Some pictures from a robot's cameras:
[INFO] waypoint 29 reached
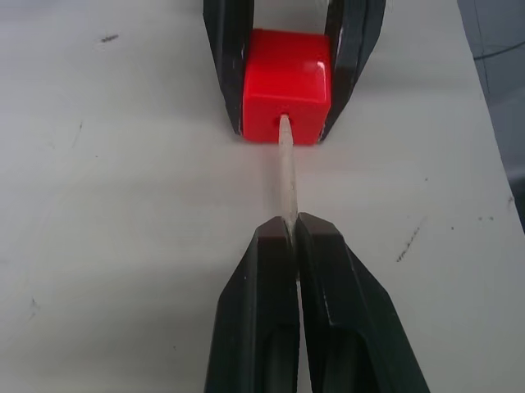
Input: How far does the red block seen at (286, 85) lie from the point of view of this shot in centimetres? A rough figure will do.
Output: 10 cm
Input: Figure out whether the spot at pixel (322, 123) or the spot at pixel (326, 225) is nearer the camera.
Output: the spot at pixel (326, 225)
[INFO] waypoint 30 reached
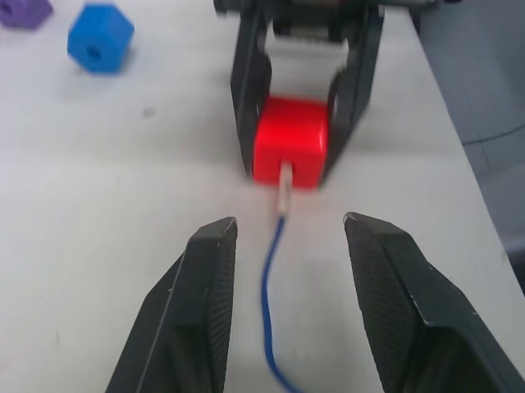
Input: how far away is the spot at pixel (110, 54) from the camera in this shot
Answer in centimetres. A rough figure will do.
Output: 19 cm
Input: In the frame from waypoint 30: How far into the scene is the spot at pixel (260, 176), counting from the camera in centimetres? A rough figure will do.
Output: 15 cm
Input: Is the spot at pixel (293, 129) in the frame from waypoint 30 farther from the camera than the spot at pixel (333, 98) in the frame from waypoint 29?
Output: yes
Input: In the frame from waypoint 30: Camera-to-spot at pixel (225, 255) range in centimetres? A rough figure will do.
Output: 8 cm
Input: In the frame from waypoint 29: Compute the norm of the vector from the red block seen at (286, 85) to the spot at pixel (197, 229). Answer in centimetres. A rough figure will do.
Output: 6 cm
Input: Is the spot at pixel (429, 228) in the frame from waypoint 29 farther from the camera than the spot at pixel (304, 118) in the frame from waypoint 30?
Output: no
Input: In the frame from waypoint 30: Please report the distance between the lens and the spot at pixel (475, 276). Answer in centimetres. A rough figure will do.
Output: 13 cm
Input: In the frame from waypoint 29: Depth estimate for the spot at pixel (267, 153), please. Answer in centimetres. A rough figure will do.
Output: 13 cm
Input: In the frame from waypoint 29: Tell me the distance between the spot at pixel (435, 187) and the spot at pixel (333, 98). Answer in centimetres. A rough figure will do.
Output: 5 cm
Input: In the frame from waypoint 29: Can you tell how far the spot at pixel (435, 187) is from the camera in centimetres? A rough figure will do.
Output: 13 cm
